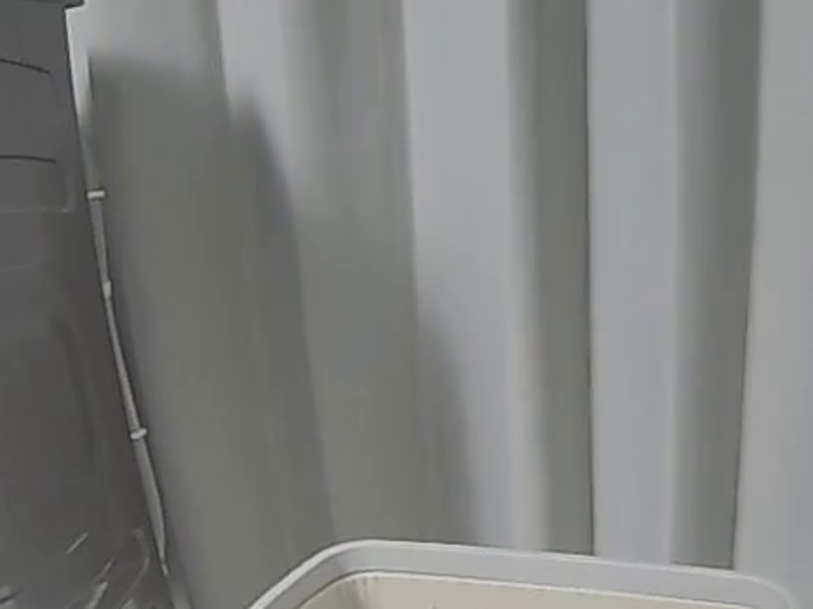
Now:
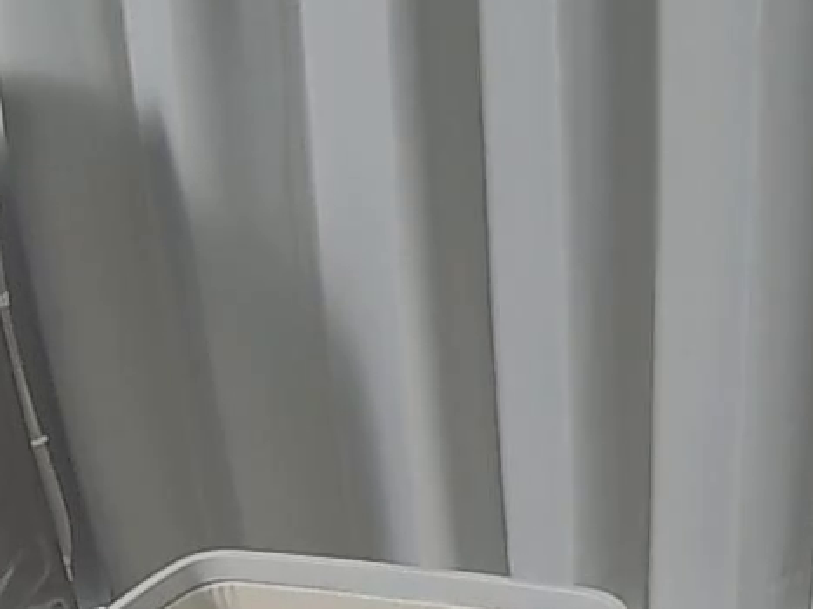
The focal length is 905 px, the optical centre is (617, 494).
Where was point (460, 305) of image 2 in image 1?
[561, 300]
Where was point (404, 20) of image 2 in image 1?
[518, 17]
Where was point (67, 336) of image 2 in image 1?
[155, 328]
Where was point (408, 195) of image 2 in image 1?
[517, 191]
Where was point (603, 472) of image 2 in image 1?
[697, 466]
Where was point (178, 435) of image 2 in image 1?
[264, 429]
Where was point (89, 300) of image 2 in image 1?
[179, 291]
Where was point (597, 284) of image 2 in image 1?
[700, 281]
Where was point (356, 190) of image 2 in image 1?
[458, 185]
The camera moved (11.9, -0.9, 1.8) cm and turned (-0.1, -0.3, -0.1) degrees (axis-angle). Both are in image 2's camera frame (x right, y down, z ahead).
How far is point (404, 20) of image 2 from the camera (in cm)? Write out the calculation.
Same point in image 1: (518, 17)
Lens distortion: too large to triangulate
Depth by eye ≈ 83.9 cm
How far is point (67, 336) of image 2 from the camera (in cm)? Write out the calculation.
Same point in image 1: (155, 328)
Lens distortion: too large to triangulate
Depth by eye ≈ 97.7 cm
